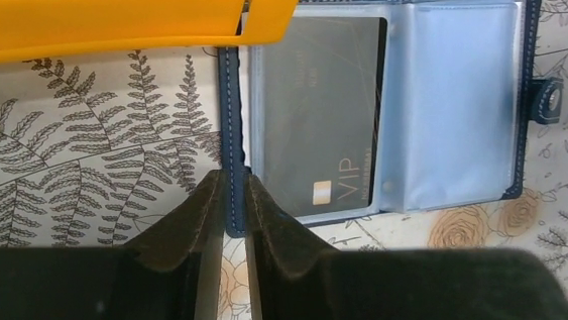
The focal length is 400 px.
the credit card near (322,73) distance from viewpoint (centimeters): 16.2
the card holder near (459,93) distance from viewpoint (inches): 7.1
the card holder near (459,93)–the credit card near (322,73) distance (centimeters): 7.0
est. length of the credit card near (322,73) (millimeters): 85
